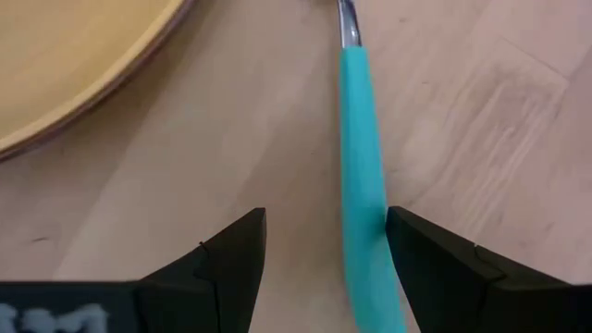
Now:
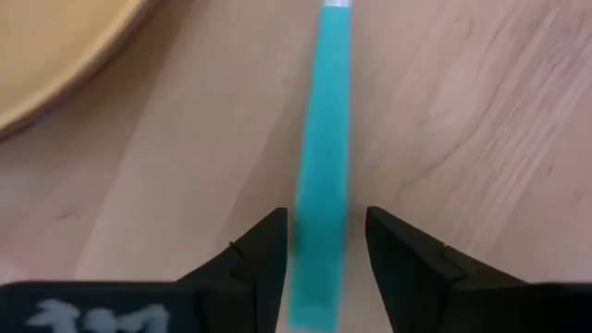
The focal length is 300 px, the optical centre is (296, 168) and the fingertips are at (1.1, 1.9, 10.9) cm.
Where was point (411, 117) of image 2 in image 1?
[383, 165]
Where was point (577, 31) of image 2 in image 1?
[523, 101]
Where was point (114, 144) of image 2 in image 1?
[99, 171]
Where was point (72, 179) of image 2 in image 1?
[52, 203]
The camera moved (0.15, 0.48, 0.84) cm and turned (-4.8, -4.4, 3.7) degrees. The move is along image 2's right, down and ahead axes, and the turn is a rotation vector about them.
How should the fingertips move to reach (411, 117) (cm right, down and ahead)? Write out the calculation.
Match in image 1: (383, 165)
Lens distortion: small
Without the rotation = (383, 165) rotated by (4.8, 4.4, -3.7) degrees = (408, 133)
Shift in y = 133 - 117 = 16 px
Pixels from centre = 133 - 168 = -35 px
Depth = (focal length × move down - pixels from centre × move ahead) / shift = (300 × 0.48 - (-35) × 0.84) / 16 = (144 - (-29.4)) / 16 = 173.4 / 16 = 10.8 cm
Right of the camera = (x - centre x) × depth / focal length = (411 - 296) × 10.8 / 300 = 4.1 cm
Down from the camera = (y - centre y) × depth / focal length = (117 - 168) × 10.8 / 300 = -1.8 cm
From the fingertips = (right, down, depth) - fingertips = (4.1, -1.8, 10.8) - (1.1, 1.9, 10.9) = (3.0, -3.7, -0.1) cm
Between the fingers? no
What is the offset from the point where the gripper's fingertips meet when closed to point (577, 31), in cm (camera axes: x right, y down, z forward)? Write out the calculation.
Match in image 1: (523, 101)
Lens distortion: small
Without the rotation = (523, 101) rotated by (4.8, 4.4, -3.7) degrees = (562, 52)
Shift in y = 52 - 31 = 21 px
Pixels from centre = 52 - 168 = -116 px
Depth = (focal length × move down - pixels from centre × move ahead) / shift = (300 × 0.48 - (-116) × 0.84) / 21 = (144 - (-97.44)) / 21 = 241.44 / 21 = 11.5 cm
Right of the camera = (x - centre x) × depth / focal length = (577 - 296) × 11.5 / 300 = 10.8 cm
Down from the camera = (y - centre y) × depth / focal length = (31 - 168) × 11.5 / 300 = -5.3 cm
From the fingertips = (right, down, depth) - fingertips = (10.8, -5.3, 11.5) - (1.1, 1.9, 10.9) = (9.7, -7.2, 0.6) cm
Between the fingers? no
